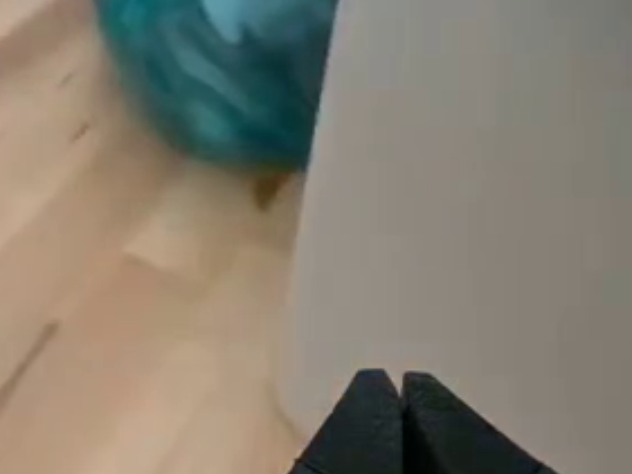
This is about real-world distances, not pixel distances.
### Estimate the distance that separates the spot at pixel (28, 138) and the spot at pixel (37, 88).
The vector from the spot at pixel (28, 138) to the spot at pixel (37, 88) has a length of 3.7 centimeters.

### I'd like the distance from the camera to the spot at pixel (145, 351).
The spot at pixel (145, 351) lies at roughly 29.8 centimeters from the camera.

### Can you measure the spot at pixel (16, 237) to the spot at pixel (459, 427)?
From the spot at pixel (16, 237) to the spot at pixel (459, 427) it is 28.0 centimeters.

